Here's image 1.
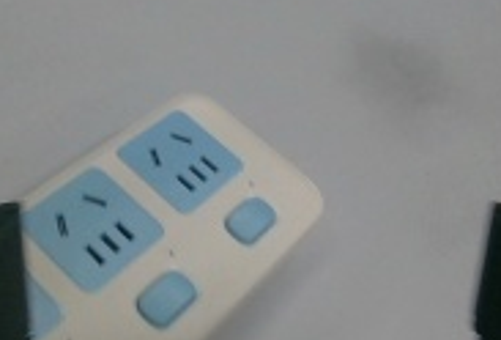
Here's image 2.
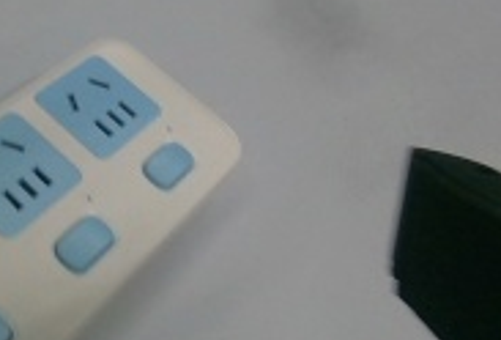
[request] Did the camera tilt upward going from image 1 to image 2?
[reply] No
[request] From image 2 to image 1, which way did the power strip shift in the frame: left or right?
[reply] Right
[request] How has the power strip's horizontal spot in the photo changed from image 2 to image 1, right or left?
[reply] Right
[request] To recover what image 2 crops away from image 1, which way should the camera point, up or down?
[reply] Up
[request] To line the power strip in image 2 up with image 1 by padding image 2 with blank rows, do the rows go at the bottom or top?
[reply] Top
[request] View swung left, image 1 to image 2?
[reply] No
